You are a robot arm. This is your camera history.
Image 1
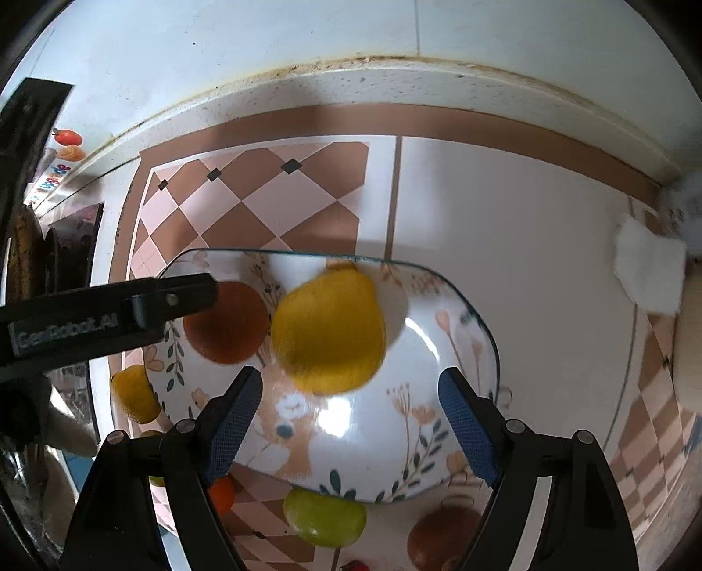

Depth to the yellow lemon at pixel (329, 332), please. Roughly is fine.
Estimated at 12 cm.
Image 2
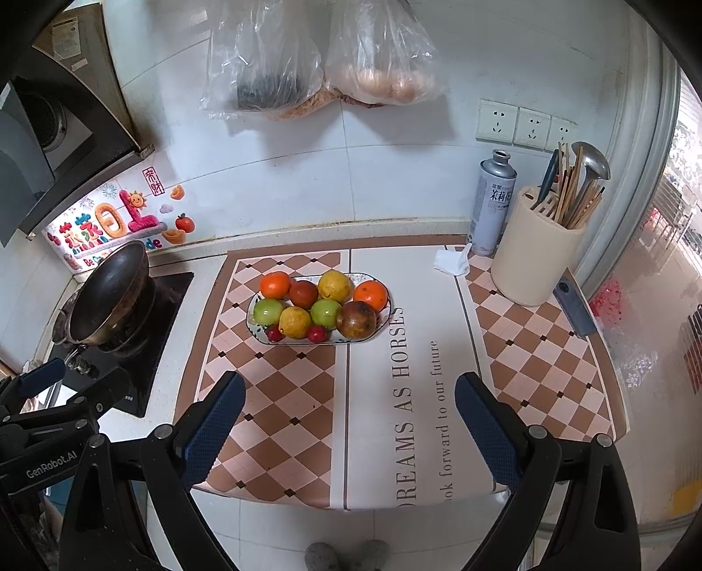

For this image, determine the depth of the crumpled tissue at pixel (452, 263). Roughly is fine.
That's 56 cm.
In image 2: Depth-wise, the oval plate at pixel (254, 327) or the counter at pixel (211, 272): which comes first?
It looks like the oval plate is nearer.
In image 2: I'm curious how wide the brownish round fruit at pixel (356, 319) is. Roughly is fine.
roughly 7 cm
